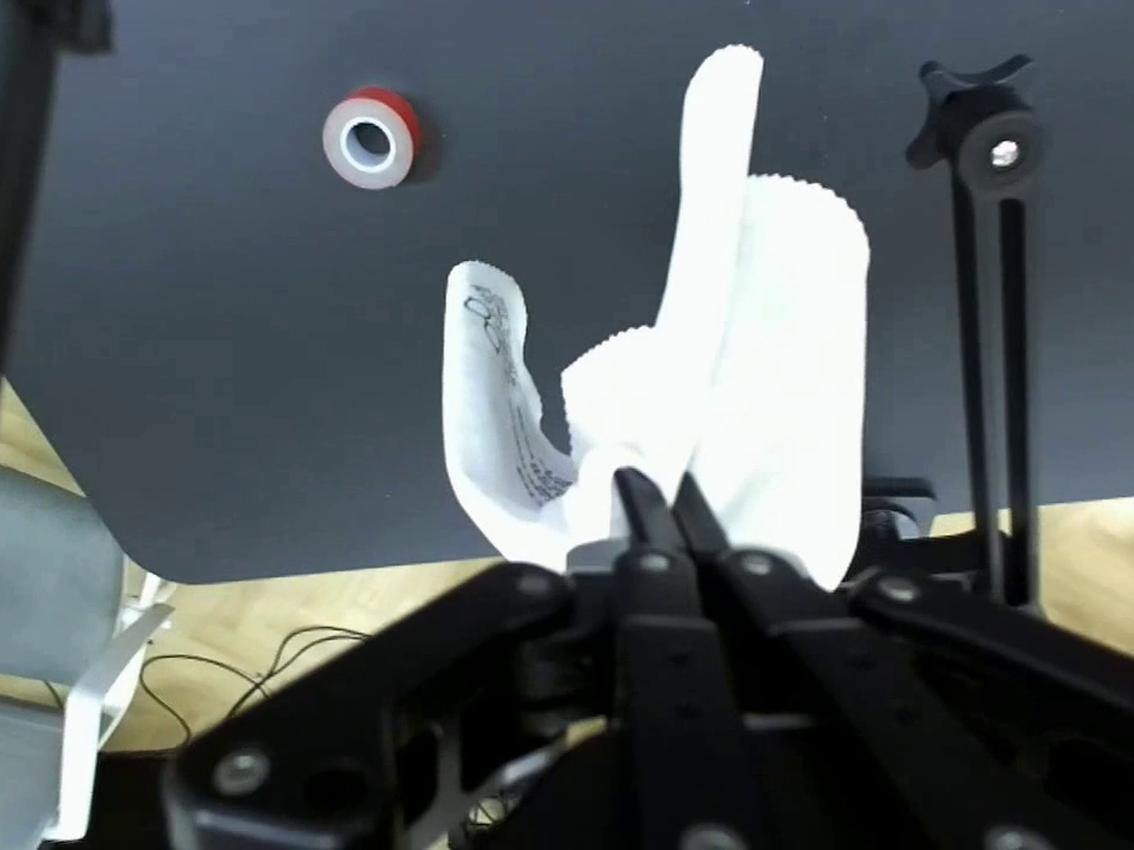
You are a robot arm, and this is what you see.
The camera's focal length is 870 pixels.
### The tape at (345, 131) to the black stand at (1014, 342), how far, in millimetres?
Just about 354 mm.

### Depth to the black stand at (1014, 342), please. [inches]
12 in, roughly.

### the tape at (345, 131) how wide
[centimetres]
I'd put it at 5 cm.

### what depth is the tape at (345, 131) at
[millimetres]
Close to 491 mm.

